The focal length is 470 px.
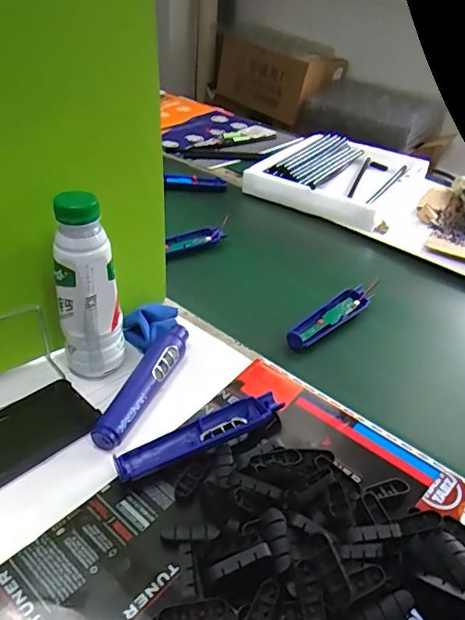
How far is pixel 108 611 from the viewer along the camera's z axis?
13.40 inches

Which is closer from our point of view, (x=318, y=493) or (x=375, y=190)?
(x=318, y=493)

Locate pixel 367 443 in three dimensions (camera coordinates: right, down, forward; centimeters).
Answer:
(13.6, 13.4, 47.4)

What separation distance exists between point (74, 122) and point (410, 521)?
41.5 centimetres

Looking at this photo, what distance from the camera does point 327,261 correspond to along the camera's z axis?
0.852 metres

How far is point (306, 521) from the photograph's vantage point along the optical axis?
0.369m

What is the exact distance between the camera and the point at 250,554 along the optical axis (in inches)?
13.44

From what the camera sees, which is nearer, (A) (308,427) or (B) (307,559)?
(B) (307,559)

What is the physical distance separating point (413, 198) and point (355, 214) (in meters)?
0.209

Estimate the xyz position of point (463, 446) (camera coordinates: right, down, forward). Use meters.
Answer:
(0.270, 0.159, 0.553)

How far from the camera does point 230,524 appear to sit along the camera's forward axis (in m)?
0.379

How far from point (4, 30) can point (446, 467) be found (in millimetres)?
476

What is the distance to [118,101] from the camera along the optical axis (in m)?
0.388

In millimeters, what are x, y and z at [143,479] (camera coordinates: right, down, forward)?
(-81, 154, 430)

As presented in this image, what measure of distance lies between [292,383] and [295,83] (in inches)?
92.23

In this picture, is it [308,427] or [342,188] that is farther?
[342,188]

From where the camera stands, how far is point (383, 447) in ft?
1.545

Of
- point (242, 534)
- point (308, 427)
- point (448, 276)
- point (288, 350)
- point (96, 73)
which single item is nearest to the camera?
point (96, 73)

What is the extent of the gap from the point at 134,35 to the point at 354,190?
26.88 inches

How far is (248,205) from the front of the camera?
3.228ft

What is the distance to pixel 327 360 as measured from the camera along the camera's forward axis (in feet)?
2.009

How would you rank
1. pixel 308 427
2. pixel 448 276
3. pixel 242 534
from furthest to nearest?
pixel 448 276, pixel 308 427, pixel 242 534

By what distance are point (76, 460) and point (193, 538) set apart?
0.138 m
